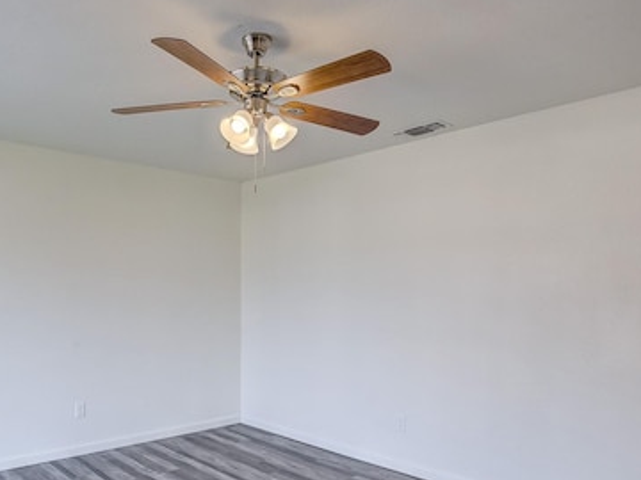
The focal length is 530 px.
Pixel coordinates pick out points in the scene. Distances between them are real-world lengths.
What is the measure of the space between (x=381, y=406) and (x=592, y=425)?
153 centimetres

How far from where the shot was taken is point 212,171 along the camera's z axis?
516 cm

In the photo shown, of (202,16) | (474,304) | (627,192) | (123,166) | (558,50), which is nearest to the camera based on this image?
(202,16)

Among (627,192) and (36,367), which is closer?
(627,192)

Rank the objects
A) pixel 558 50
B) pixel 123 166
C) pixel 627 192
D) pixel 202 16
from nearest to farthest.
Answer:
pixel 202 16 < pixel 558 50 < pixel 627 192 < pixel 123 166

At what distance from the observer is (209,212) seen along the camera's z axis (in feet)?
17.7

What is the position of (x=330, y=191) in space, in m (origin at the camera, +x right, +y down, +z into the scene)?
(0.06, -0.43, 4.88)

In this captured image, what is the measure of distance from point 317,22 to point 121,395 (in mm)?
3662

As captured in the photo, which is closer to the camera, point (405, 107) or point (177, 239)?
point (405, 107)

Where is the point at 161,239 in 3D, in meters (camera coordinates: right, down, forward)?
(-1.53, 0.00, 4.96)

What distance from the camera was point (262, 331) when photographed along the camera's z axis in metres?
5.38

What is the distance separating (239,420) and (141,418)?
1.15m

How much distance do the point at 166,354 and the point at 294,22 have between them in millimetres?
3556

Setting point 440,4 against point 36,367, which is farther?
point 36,367

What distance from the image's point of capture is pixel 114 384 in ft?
14.8

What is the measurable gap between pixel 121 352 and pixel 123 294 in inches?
20.9

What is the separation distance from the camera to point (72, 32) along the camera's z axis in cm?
234

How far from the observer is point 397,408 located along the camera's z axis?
4.20 meters

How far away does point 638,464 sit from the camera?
10.2ft

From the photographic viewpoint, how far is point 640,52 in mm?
2801

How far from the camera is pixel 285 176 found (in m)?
5.29

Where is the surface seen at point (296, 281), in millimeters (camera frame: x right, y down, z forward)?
(-251, 412, 5091)

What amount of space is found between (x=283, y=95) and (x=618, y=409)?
2.60 m
